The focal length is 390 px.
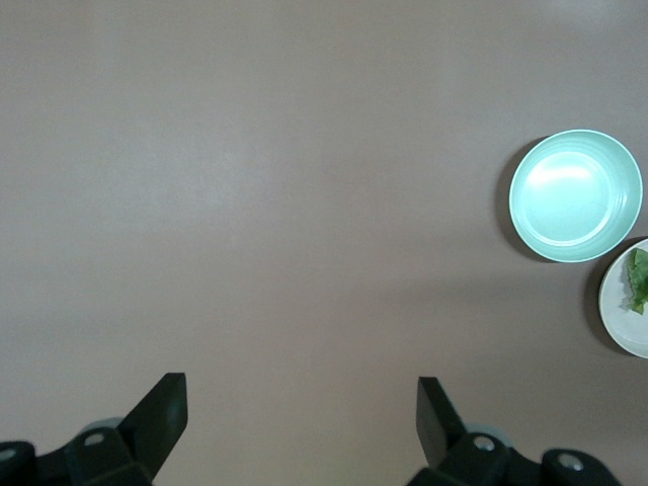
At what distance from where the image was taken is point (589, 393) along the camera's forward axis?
646 mm

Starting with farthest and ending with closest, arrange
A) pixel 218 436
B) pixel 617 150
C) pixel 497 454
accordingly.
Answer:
pixel 218 436, pixel 617 150, pixel 497 454

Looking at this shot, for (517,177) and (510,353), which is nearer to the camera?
(517,177)

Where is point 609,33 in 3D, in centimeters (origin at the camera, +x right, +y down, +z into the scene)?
(41.9, -31.7, 57.9)

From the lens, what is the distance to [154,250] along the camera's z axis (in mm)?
630

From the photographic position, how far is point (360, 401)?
2.147ft

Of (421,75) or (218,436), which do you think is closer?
(421,75)

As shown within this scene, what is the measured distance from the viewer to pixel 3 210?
625 millimetres

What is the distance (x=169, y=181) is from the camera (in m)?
0.616

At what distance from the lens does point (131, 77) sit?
0.597m

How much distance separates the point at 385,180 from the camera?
2.002 feet

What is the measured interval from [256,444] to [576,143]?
70.5 centimetres

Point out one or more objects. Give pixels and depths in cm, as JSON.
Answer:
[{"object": "mint-green plate", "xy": [575, 194], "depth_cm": 60.0}]

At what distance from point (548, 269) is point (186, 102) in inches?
24.62

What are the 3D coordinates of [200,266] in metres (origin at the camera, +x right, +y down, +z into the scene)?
(-0.203, 0.031, 0.632)

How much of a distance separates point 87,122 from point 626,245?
86.7cm

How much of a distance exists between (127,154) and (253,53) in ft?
0.826

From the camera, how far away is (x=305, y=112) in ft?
1.967
